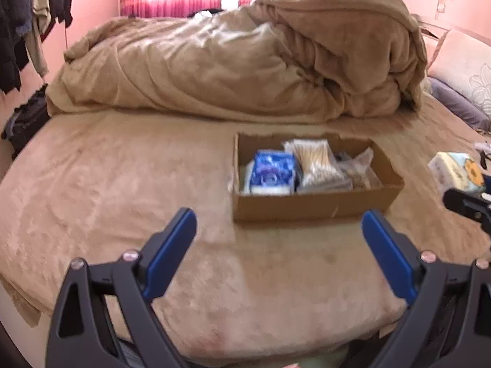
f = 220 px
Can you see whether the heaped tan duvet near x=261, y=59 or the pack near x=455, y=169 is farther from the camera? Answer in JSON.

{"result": "heaped tan duvet"}

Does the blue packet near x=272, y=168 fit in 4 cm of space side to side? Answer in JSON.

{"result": false}

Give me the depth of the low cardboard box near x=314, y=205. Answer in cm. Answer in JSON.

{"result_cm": 27.5}

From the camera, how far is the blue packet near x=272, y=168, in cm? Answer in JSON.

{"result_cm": 29.1}

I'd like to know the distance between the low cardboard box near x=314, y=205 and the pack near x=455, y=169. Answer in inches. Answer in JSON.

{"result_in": 7.0}

